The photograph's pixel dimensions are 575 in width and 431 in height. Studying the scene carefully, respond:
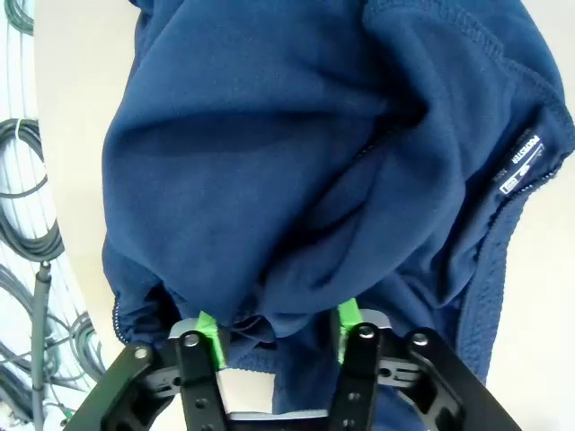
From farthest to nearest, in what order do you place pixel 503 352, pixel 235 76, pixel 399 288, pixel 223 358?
1. pixel 503 352
2. pixel 399 288
3. pixel 223 358
4. pixel 235 76

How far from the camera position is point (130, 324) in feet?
0.46

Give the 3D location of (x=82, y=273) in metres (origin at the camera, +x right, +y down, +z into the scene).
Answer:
(-0.131, 0.032, 0.179)

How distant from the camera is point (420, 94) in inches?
3.51

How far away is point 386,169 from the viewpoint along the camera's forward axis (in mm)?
97

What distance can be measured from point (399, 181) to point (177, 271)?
78 millimetres

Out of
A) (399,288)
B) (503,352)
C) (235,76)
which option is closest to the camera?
(235,76)

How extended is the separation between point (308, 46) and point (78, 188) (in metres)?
0.15

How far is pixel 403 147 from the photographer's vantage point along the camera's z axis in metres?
0.09

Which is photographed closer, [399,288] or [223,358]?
[223,358]

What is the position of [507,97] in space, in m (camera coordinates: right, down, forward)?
(0.082, -0.047, 0.097)

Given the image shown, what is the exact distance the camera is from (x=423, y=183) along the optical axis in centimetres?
9.2

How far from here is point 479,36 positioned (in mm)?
87

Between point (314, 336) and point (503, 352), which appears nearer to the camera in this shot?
point (314, 336)

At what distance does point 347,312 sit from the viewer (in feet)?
0.37

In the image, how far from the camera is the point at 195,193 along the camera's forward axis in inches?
3.92

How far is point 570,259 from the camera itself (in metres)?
0.16

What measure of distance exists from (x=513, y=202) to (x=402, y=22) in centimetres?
8.4

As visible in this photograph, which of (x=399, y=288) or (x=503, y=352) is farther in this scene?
(x=503, y=352)

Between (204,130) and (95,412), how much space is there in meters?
0.09

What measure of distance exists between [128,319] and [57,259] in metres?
0.29

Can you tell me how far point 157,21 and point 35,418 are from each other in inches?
30.19

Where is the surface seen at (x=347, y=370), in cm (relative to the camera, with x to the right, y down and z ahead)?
(1.7, 4.3, 8.9)
